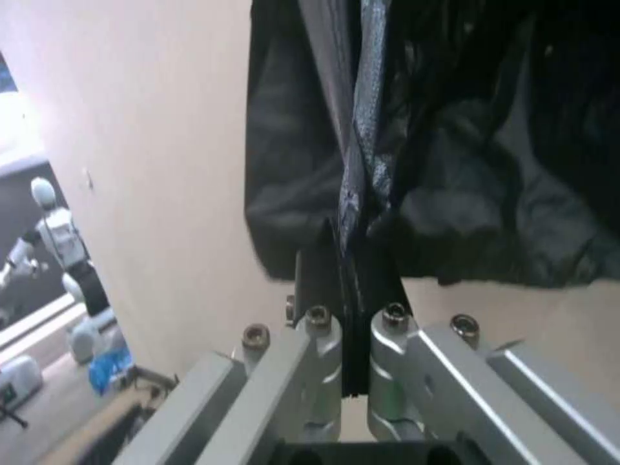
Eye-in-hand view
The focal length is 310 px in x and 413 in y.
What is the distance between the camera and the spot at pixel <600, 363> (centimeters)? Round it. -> 36
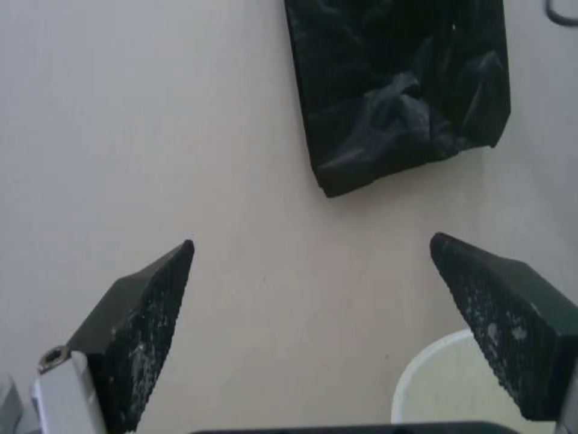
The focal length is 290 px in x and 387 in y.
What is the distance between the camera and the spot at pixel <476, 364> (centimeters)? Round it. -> 31
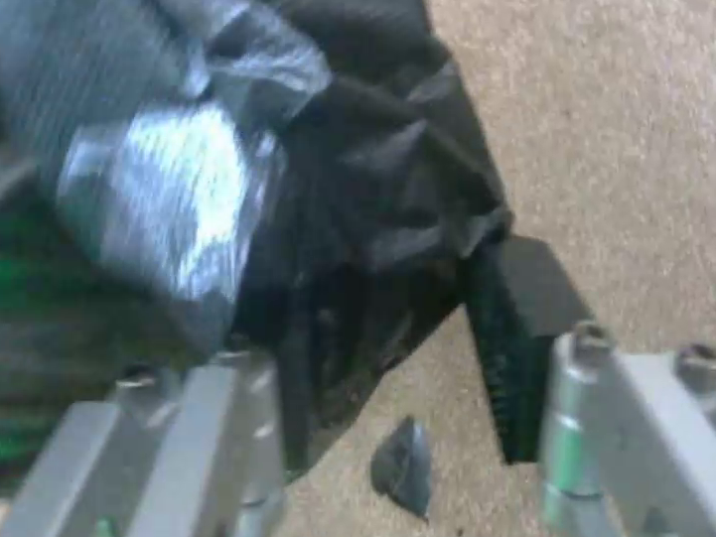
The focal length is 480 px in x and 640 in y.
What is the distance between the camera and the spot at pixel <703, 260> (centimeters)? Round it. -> 31
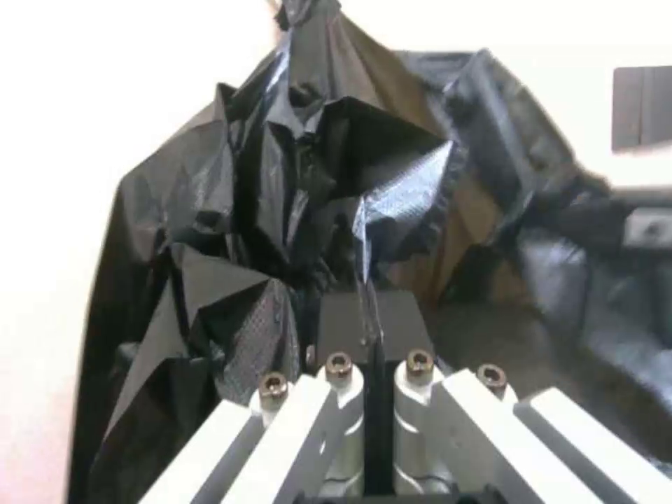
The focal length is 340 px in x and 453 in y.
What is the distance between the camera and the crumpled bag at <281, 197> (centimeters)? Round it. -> 12
